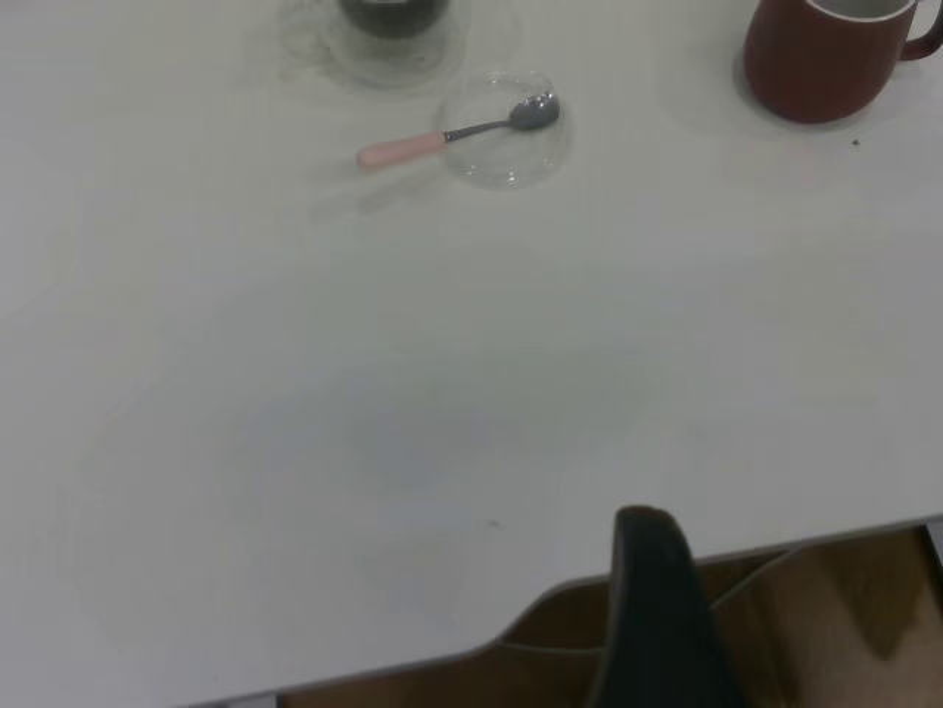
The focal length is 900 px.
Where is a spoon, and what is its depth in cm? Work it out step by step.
Pixel: (538, 111)
Edge pixels: (357, 157), (559, 107)
Apparent span = √((559 - 357)² + (157 - 107)²) = 208 px
Real span ≈ 13.2 cm
Depth = focal length · real span / apparent span = 900 · 13.2 / 208 = 57.1 cm
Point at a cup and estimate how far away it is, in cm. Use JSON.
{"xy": [819, 58], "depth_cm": 52.6}
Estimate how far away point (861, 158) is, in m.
0.56
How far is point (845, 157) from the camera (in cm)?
56.4
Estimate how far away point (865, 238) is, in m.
0.54
